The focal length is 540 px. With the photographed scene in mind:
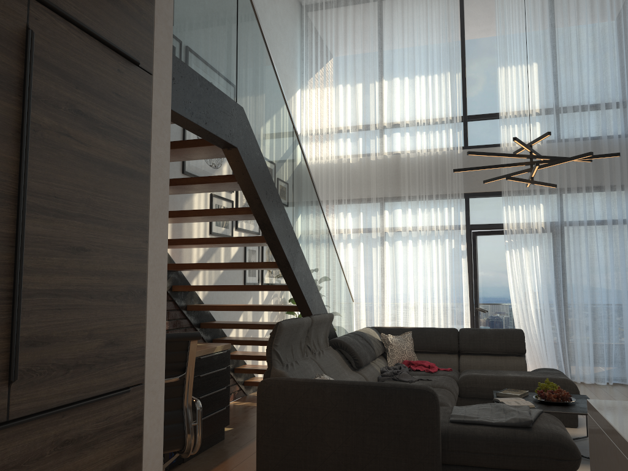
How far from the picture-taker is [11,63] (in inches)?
56.7

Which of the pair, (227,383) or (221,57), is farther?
(227,383)

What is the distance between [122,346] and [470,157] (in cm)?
648

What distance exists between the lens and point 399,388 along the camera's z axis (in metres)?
3.01

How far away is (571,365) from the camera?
687 cm

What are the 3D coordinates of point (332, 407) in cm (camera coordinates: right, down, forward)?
(11, 97, 308)

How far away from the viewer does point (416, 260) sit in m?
7.40

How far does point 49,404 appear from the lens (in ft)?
5.02

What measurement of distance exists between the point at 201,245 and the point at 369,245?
3.99 metres

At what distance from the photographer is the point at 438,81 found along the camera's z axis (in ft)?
24.8

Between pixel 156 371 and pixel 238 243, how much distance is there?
77.8 inches

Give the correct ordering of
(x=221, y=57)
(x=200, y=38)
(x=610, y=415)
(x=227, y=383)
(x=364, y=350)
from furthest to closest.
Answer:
(x=364, y=350) → (x=227, y=383) → (x=221, y=57) → (x=200, y=38) → (x=610, y=415)

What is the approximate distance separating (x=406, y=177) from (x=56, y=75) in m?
6.34

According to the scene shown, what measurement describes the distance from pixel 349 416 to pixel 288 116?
2.28 meters

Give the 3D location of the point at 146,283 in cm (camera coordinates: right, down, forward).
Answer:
(-61, 18, 199)

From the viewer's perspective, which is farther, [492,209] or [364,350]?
[492,209]

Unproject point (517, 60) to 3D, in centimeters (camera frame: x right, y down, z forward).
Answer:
(274, -236, 733)

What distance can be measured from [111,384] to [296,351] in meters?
2.06

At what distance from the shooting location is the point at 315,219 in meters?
4.81

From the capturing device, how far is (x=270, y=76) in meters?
3.85

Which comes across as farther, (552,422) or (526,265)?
(526,265)

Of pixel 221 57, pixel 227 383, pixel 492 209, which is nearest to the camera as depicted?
pixel 221 57

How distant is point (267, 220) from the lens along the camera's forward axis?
3.64 metres
